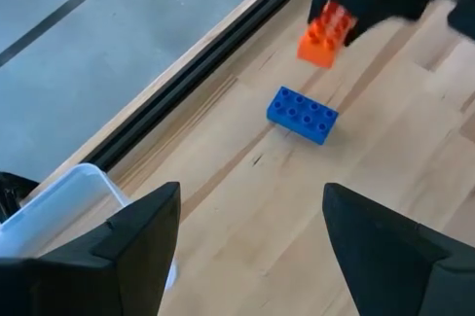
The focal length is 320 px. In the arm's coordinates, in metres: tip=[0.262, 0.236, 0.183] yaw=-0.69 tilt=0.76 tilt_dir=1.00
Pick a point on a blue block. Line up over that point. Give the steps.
Blue block: pixel (295, 111)
Going straight down, the gripper lands at: (263, 249)
Error right in the picture ≈ 0.036 m
Error up in the picture ≈ 0.129 m
Picture right, in the arm's axes = (cos(yaw), sin(yaw)) = (cos(-0.69), sin(-0.69)) = (0.771, -0.637)
Picture up, in the arm's axes = (-sin(yaw), cos(yaw)) = (0.637, 0.771)
Move = error right · picture right + error up · picture up = 0.036 · (0.771, -0.637) + 0.129 · (0.637, 0.771) = (0.110, 0.077) m
Target = tip + move = (0.262, 0.236) + (0.110, 0.077) = (0.372, 0.313) m
Distance to move = √(0.110² + 0.077²) = 0.134 m
Already lined up (within 0.02 m)? 0.134 ≥ 0.02, so no
